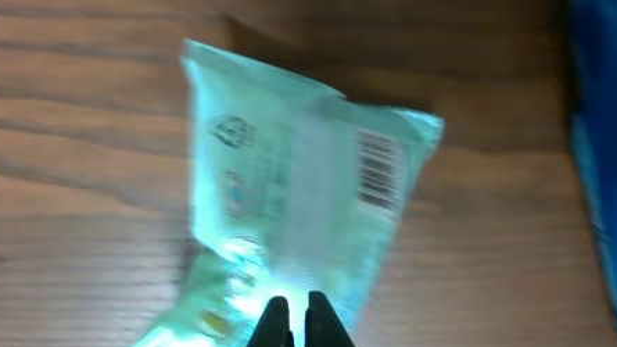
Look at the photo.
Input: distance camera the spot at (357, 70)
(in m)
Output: That's 0.161 m.
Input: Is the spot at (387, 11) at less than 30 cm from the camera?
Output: Yep.
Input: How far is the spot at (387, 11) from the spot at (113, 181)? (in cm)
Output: Somewhere around 11.6 cm.
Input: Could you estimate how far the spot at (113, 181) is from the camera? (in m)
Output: About 0.162 m.
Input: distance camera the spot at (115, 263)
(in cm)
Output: 16.4 cm, roughly.
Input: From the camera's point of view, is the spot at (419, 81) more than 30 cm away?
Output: Nope.
